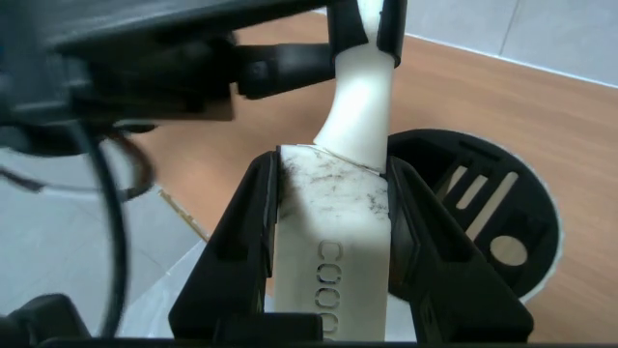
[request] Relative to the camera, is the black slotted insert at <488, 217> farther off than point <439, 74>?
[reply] No
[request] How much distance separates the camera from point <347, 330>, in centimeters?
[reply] 11.6 cm
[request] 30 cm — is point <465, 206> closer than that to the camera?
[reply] Yes
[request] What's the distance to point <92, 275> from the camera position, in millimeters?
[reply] 1060 mm
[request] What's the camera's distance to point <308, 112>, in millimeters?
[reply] 642 mm
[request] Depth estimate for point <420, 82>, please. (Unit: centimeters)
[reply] 64.4 cm
